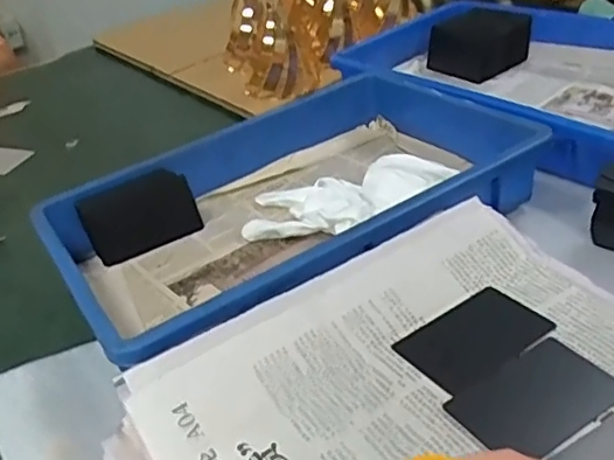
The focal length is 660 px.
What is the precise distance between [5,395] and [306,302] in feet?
0.673

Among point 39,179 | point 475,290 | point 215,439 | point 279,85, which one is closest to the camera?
point 215,439

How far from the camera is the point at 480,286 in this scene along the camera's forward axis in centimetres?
42.7

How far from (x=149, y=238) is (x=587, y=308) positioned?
360mm

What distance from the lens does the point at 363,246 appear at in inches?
17.66

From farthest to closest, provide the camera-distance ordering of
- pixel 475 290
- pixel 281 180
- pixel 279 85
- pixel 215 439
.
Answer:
1. pixel 279 85
2. pixel 281 180
3. pixel 475 290
4. pixel 215 439

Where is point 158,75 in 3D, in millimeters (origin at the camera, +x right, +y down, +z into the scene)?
(-204, -212, 897)

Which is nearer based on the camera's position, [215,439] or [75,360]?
[215,439]

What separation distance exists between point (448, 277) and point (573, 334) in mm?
84

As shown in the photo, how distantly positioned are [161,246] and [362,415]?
0.945 ft

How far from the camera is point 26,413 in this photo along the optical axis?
0.416 meters

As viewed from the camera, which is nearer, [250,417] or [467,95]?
[250,417]

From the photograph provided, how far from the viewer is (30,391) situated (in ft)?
1.414

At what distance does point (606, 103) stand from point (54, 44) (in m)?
1.480

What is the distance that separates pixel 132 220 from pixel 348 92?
0.841ft

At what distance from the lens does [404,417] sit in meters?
0.347

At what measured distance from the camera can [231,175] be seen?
64.5 cm

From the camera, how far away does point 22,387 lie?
43.3 centimetres

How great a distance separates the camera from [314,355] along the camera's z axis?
0.384m

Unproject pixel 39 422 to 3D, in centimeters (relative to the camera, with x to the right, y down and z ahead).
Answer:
(-16.9, 12.1, 41.4)

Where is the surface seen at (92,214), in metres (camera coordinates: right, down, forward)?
(-0.184, -0.014, 0.563)

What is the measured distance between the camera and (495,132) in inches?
21.72

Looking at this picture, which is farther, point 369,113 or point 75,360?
point 369,113
